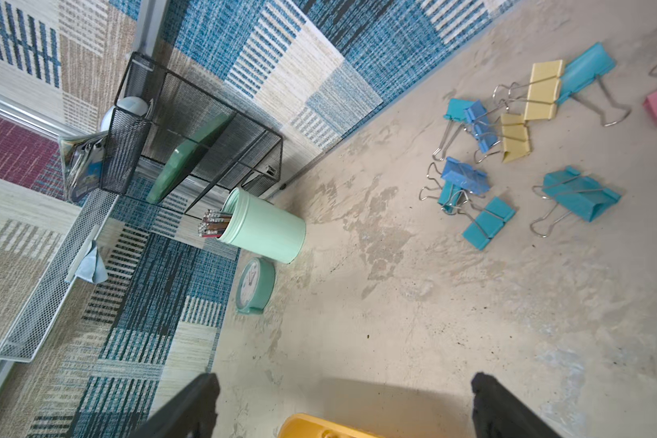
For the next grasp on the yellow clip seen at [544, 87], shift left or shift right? right
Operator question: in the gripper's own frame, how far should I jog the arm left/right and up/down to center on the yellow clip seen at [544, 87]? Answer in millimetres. right 205 millimetres / up 93 millimetres
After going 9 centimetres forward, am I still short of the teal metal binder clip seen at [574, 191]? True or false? true
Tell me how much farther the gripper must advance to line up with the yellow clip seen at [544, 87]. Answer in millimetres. 253 millimetres
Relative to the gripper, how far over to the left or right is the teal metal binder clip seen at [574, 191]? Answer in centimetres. right 20.0 centimetres
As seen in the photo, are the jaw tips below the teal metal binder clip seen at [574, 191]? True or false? true
